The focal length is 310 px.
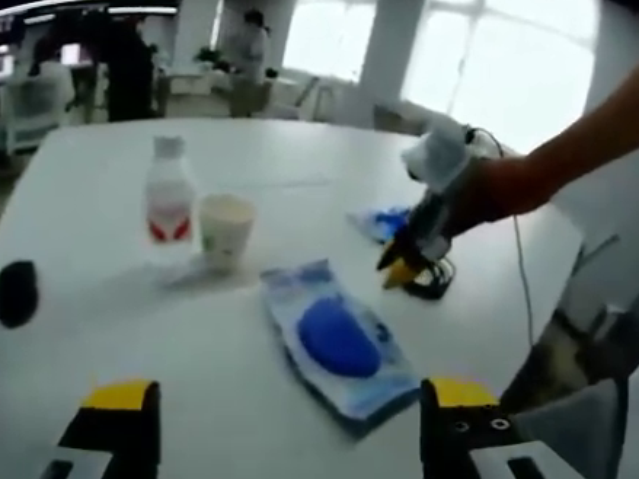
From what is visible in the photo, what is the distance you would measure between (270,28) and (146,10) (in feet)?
8.215

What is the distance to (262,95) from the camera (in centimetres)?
330.0

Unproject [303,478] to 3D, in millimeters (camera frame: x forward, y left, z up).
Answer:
(198, 8, -195)

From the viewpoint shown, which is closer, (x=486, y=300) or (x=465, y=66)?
(x=486, y=300)

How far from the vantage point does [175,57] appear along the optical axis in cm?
442.3

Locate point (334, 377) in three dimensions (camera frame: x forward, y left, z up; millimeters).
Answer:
(287, -16, -137)

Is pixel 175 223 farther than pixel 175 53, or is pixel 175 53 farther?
pixel 175 53

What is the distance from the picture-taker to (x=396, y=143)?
138.5 centimetres

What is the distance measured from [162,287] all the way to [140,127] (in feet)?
2.431

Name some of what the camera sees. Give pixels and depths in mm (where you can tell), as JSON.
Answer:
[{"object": "water bottle", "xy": [169, 200]}, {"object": "white table", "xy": [252, 382], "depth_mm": 266}]

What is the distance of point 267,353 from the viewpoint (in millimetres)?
299

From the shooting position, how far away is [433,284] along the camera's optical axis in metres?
0.464

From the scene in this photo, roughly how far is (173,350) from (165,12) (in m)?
6.537

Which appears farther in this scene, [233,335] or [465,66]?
[465,66]

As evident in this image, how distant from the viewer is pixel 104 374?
216mm

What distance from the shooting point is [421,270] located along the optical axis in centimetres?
34.1

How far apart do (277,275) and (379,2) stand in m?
3.694

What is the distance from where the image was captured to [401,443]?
243 mm
